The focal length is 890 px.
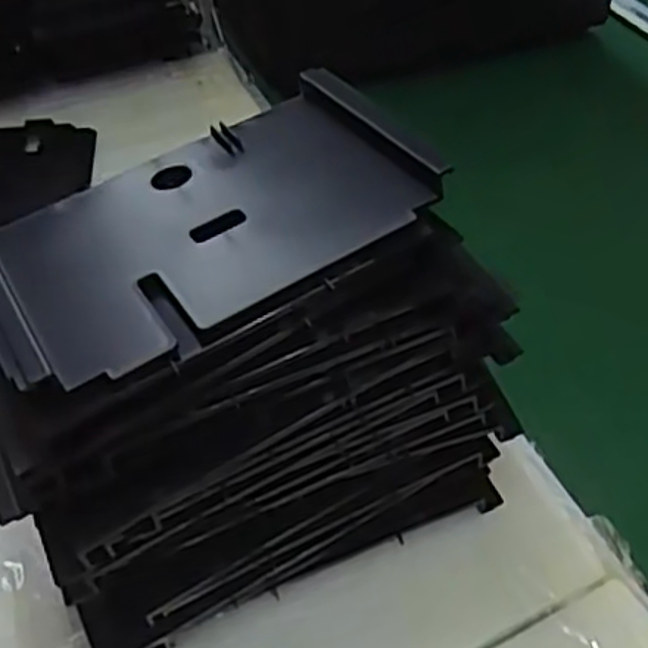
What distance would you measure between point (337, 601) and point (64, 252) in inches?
8.06

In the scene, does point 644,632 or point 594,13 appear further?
point 594,13

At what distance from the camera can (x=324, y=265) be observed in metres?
0.341

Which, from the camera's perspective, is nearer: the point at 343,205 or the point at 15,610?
the point at 343,205

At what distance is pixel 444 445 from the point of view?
0.423 m

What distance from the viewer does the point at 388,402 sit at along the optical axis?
0.382m

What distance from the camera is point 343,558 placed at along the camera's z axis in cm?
43.7

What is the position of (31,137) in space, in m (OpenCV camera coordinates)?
(-0.228, -0.147, 0.713)

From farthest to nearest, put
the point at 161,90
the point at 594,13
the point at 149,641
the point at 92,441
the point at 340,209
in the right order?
1. the point at 594,13
2. the point at 161,90
3. the point at 149,641
4. the point at 340,209
5. the point at 92,441

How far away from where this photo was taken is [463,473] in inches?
17.44

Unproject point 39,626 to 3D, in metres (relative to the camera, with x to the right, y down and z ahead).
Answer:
(-0.130, 0.139, 0.435)

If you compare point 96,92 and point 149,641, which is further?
point 96,92

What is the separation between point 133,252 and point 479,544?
223 millimetres

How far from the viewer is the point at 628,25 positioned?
846mm

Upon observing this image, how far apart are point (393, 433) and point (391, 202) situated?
109 mm

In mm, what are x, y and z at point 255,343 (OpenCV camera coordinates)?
(-25, 7, 333)

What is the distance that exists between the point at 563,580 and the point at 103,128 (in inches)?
19.96

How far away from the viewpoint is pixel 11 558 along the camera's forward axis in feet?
1.508

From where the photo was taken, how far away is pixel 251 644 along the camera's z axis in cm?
42.4

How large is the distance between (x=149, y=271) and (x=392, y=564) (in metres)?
0.192

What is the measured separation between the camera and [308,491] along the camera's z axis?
0.404 m

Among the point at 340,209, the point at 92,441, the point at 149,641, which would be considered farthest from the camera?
the point at 149,641

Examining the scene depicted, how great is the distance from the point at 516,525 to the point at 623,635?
72 millimetres
